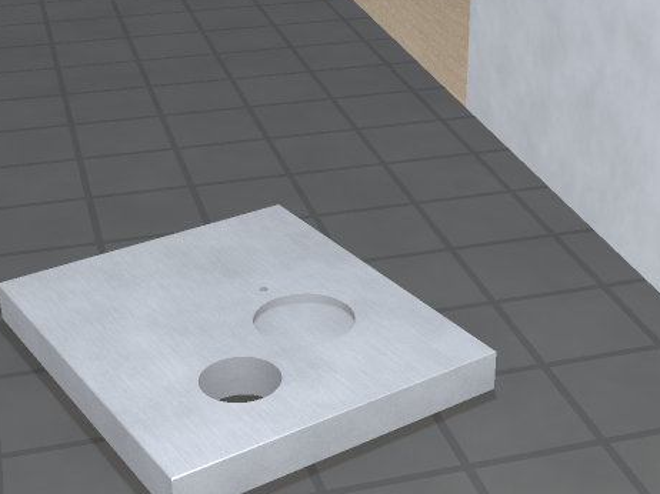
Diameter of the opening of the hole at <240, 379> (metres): 0.033
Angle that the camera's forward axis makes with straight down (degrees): 63
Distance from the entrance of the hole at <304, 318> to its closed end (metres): 0.004
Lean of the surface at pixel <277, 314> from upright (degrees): 89
